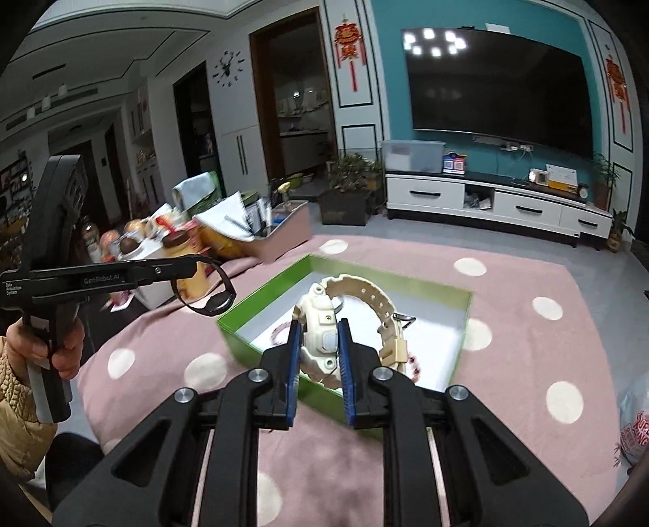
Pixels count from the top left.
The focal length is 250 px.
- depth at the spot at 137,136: 2.96m
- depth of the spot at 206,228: 0.54m
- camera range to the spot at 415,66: 1.43m
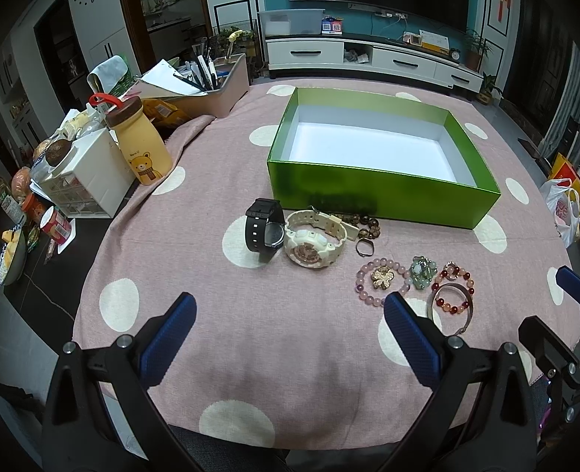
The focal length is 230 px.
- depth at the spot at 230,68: 0.41m
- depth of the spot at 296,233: 0.21m
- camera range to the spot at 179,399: 0.16m
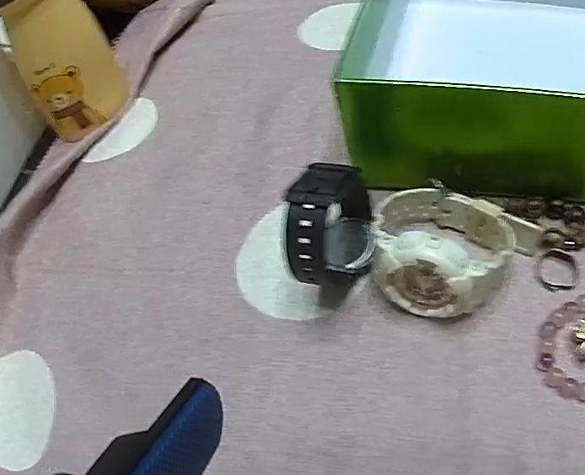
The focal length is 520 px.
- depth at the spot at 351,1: 0.40m
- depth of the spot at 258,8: 0.42m
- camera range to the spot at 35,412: 0.25m
